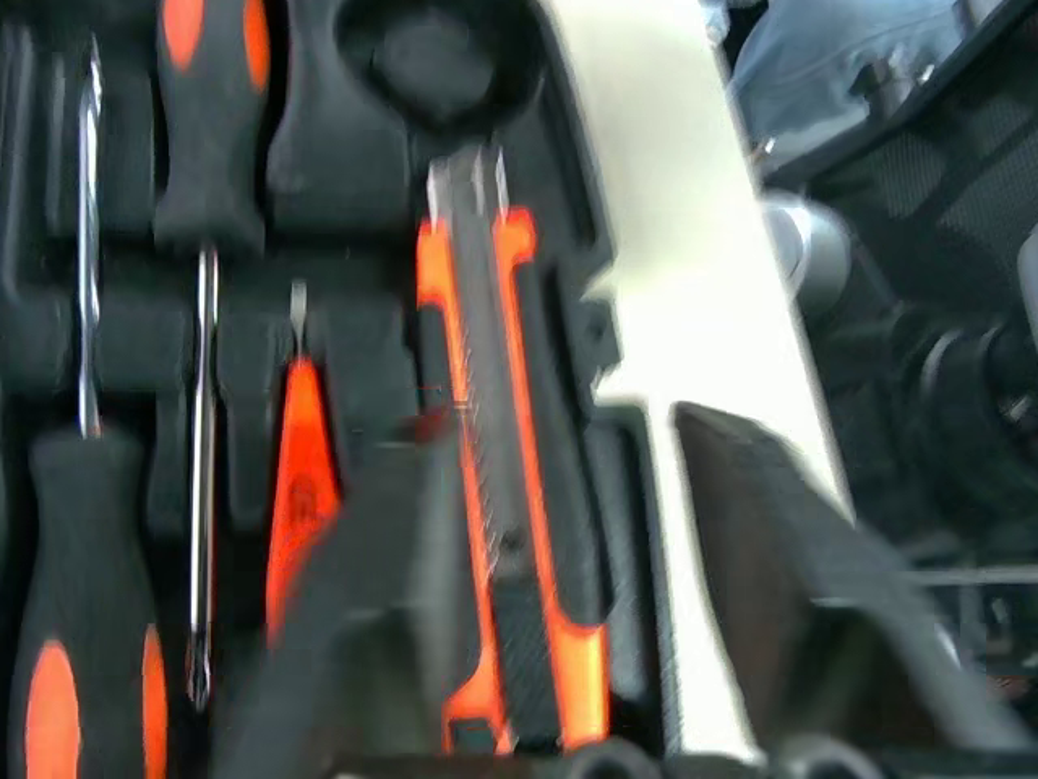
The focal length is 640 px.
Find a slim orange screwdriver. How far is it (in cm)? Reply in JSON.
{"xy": [304, 494], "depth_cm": 13.2}
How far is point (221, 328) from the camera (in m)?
0.14
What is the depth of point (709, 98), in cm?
23.1
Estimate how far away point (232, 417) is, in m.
0.14
